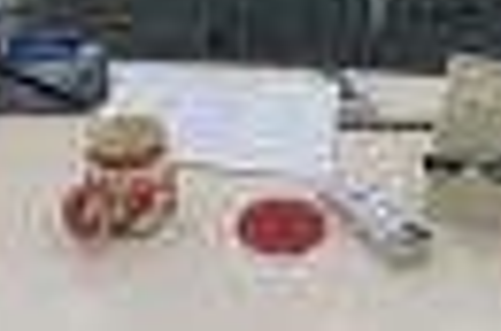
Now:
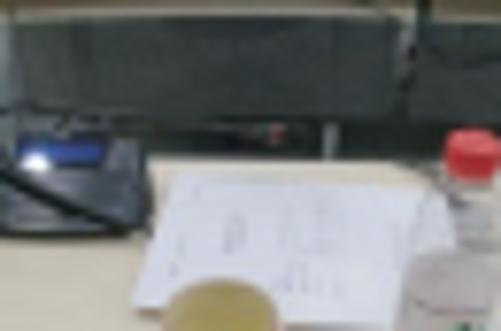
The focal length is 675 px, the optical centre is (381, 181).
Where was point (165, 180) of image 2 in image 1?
[120, 72]
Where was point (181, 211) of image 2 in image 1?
[127, 92]
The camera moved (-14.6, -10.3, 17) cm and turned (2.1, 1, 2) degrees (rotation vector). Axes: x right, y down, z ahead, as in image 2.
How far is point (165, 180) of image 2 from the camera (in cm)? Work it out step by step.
Same point in image 1: (120, 72)
Lens distortion: too large to triangulate
Depth ≈ 72.6 cm
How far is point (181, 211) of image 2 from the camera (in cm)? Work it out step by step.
Same point in image 1: (127, 92)
Lens distortion: too large to triangulate
Depth ≈ 65.7 cm
